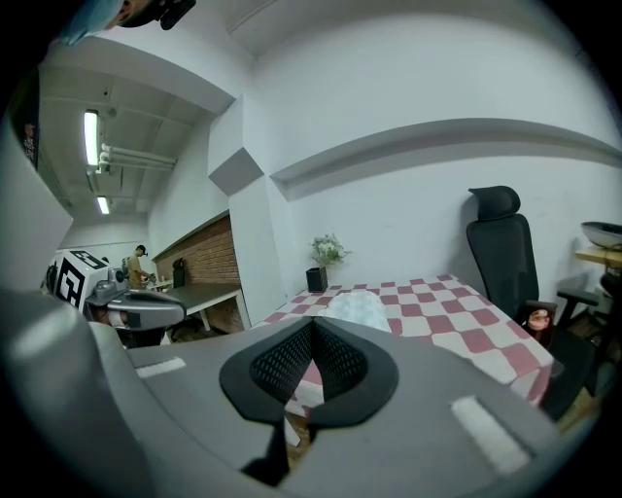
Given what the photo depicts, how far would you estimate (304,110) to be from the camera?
2.289 ft

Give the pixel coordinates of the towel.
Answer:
(359, 310)

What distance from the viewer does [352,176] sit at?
0.782 m

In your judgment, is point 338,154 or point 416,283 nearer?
point 416,283

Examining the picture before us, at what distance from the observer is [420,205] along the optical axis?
0.642 meters

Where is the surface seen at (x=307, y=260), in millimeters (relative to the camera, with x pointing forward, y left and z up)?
(949, 28, -100)

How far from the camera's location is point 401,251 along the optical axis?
0.703 meters

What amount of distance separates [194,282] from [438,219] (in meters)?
2.836

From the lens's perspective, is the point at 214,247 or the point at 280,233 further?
the point at 214,247

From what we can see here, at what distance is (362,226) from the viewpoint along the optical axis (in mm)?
786

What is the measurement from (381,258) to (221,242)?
152.2 centimetres

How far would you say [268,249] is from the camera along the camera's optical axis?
849 mm

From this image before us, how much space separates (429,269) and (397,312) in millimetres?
420

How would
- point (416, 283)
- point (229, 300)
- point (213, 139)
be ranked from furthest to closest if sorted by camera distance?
1. point (229, 300)
2. point (213, 139)
3. point (416, 283)

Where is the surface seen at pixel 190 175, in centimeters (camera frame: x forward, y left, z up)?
(146.7, 156.3, 89.8)

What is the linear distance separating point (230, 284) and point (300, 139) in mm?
1462

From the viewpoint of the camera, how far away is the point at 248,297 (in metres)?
0.989

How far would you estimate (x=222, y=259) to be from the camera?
4.782 ft
